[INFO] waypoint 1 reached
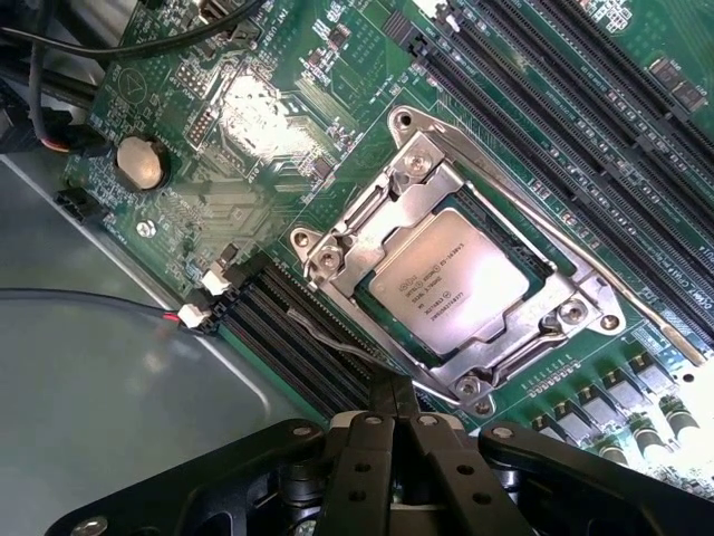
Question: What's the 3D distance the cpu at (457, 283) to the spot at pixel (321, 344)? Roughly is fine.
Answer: 6cm

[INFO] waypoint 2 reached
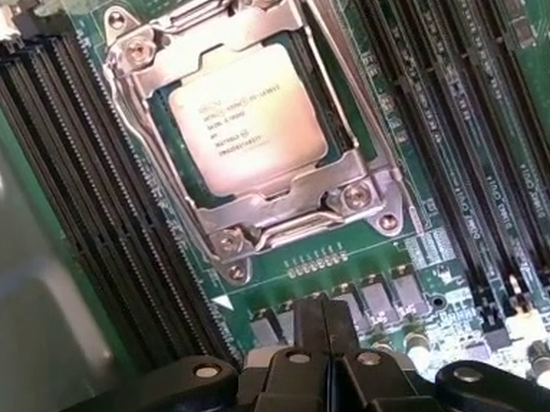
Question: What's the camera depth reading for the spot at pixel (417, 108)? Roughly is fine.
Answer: 17cm

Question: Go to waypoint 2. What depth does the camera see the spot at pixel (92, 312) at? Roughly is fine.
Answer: 22cm

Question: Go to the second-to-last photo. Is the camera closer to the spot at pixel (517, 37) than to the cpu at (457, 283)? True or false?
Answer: true

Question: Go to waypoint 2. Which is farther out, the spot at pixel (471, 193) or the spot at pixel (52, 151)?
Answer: the spot at pixel (52, 151)

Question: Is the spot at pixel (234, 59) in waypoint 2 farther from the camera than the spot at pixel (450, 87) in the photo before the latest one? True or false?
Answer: true

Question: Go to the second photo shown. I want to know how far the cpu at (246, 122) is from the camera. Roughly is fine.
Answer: 18cm

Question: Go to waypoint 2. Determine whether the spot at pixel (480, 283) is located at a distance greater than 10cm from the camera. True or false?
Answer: true

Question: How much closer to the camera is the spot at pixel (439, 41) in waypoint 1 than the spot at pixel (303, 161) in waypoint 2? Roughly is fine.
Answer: 5cm

